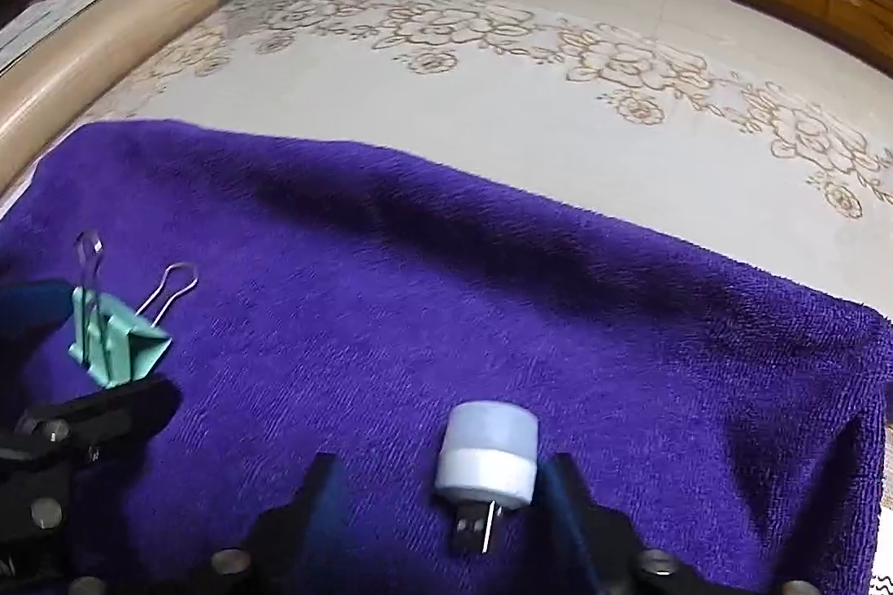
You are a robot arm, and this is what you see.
**Suppose someone at the camera is told the USB lamp at <488, 460> is leftward of the binder clip at <116, 342>. Were they told the truth?**
no

**To tow the binder clip at <116, 342> farther from the USB lamp at <488, 460>, which way should the robot drag it, right or left?**
left

